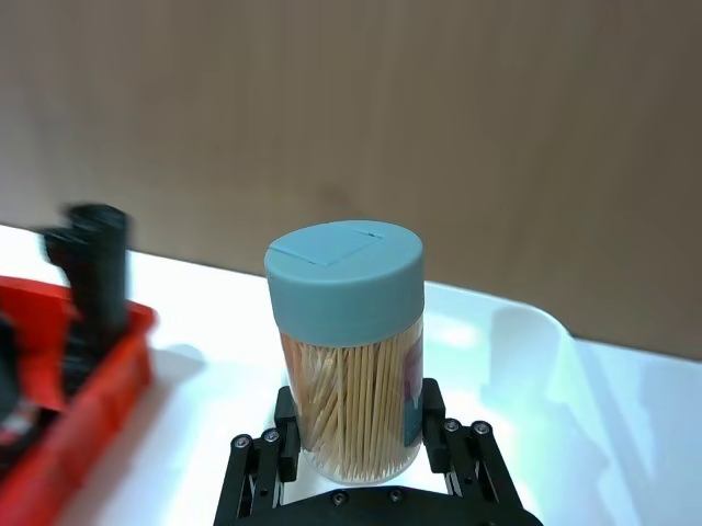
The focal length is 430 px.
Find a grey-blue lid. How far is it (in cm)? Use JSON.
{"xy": [344, 278], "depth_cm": 10.7}
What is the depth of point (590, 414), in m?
0.28
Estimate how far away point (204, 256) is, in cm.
53.2
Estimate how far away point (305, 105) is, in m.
0.41
